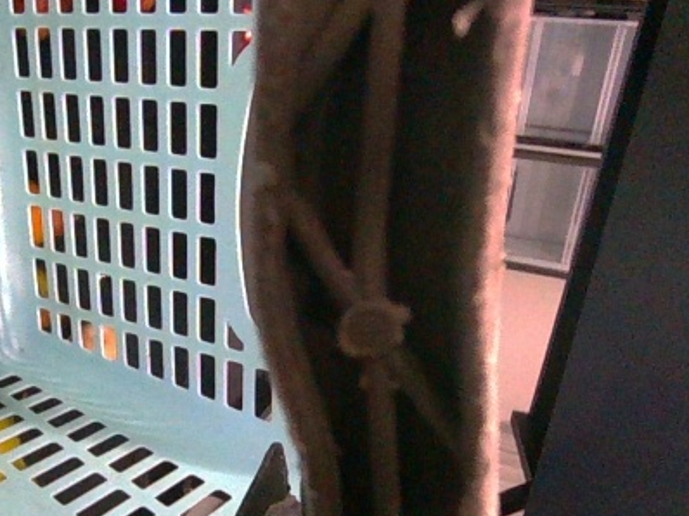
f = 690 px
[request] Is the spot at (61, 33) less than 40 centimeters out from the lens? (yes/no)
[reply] Yes
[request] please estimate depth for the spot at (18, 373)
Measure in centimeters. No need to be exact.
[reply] 34 centimeters
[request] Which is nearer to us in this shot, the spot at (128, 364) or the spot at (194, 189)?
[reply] The spot at (194, 189)
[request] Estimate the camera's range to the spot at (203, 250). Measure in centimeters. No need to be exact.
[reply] 29 centimeters
